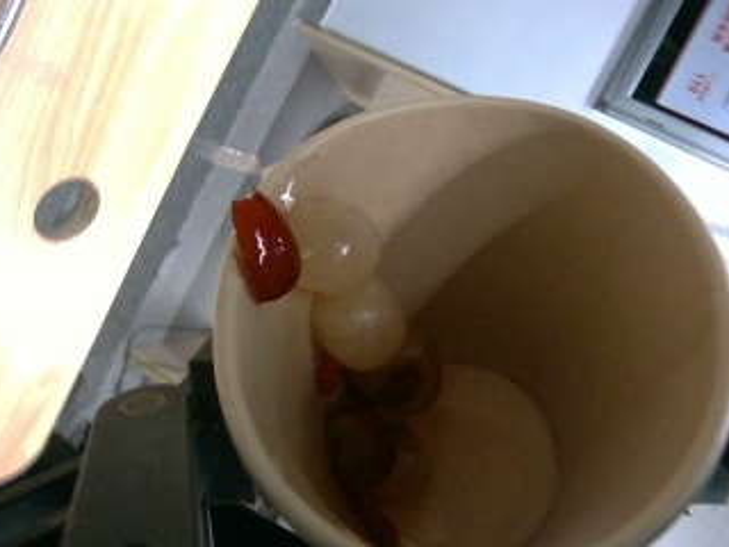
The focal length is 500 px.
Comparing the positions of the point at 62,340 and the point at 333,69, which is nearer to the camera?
the point at 62,340

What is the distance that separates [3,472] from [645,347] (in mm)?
527

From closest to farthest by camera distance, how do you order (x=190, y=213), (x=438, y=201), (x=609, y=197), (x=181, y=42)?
(x=609, y=197), (x=438, y=201), (x=181, y=42), (x=190, y=213)

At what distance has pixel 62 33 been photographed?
298 millimetres

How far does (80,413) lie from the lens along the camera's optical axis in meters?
1.556

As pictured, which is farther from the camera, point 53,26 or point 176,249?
point 176,249

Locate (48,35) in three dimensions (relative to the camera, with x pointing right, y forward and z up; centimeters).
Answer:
(-17.6, 29.3, 13.4)

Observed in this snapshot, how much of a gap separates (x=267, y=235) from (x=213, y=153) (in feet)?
4.883

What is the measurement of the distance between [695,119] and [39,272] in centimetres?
145.2

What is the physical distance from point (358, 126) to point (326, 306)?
0.125 feet

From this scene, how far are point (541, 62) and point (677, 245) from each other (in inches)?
56.93

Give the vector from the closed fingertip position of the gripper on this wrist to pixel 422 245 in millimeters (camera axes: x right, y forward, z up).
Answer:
(-4, 12, 14)

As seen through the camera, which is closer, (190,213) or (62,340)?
(62,340)

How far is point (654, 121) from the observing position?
48.80 inches

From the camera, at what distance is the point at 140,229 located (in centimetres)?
43.9

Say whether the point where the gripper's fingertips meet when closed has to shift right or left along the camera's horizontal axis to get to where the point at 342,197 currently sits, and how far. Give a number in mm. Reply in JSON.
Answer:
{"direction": "left", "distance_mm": 23}

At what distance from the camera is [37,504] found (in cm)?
6.8

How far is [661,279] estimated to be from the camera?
80 mm

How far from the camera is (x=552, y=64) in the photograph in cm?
131.9

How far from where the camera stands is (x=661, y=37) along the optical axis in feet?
4.073

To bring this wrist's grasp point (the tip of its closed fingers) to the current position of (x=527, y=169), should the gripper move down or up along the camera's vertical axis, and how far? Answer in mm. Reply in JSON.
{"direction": "up", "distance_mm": 28}

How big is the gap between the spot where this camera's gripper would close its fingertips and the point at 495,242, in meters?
0.023

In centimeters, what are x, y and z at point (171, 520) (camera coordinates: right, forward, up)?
(-1.9, 5.2, -2.5)

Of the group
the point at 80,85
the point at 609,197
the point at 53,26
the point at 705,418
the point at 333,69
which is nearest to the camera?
the point at 705,418

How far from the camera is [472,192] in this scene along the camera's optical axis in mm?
109

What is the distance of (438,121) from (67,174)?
1.100 feet

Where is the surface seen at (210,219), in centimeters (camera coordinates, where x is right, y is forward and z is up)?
(-48.6, 162.8, 17.1)
